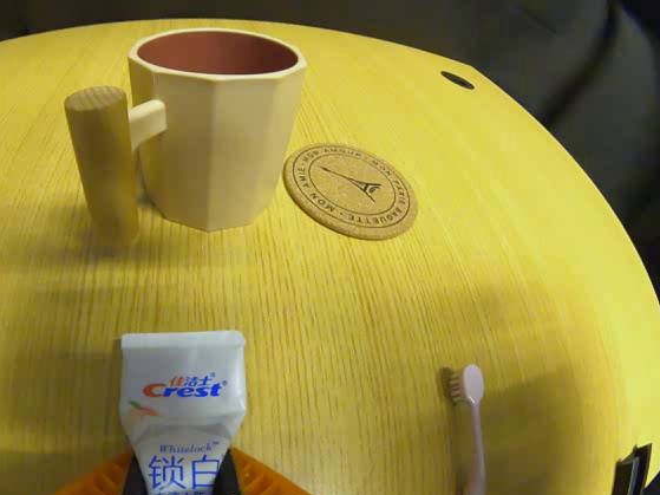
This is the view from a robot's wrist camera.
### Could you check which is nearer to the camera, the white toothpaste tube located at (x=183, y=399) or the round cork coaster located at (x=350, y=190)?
It looks like the white toothpaste tube is nearer.

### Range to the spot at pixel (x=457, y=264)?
Approximately 24.7 cm.

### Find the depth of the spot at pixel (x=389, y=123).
I'd say 33.7 cm.

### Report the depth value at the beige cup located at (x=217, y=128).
14.3 cm or so.

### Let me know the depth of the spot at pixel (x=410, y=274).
The spot at pixel (x=410, y=274) sits about 22.7 cm away.

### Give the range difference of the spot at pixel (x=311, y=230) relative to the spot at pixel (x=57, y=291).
The spot at pixel (x=311, y=230) is 7.5 cm farther back.

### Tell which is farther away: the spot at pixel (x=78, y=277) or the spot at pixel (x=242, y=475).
The spot at pixel (x=78, y=277) sits farther back.

